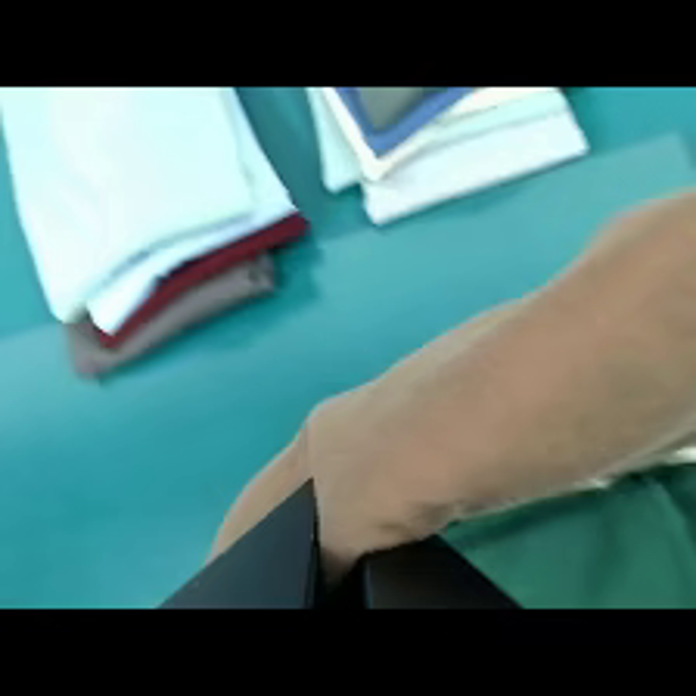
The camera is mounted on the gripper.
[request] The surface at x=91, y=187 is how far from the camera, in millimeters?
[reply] 542 mm from the camera.
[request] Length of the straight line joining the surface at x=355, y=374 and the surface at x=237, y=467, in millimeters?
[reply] Roughly 110 mm in a straight line.
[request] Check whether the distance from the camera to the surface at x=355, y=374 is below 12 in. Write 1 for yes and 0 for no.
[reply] 0
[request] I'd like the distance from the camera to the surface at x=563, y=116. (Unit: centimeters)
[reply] Maybe 55.5 cm.
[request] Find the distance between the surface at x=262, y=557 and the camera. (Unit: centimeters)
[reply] Approximately 12.2 cm.
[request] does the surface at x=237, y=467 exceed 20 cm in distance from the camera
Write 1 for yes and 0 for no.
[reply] 1
